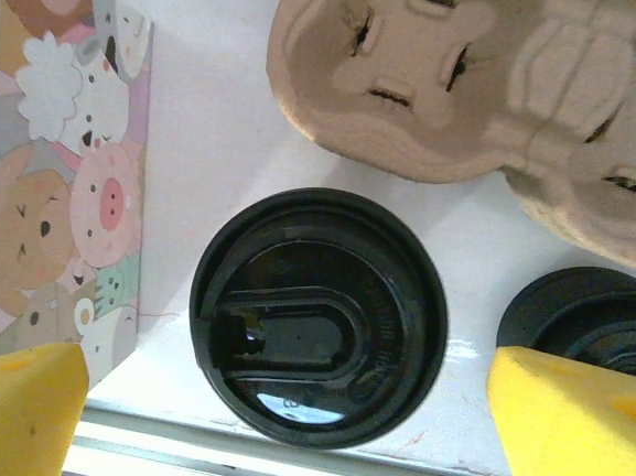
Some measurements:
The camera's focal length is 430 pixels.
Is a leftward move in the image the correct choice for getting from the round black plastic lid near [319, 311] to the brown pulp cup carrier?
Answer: no
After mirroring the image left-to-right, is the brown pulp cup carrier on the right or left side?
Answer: left
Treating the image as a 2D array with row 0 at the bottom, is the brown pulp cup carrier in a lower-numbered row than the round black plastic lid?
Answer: no
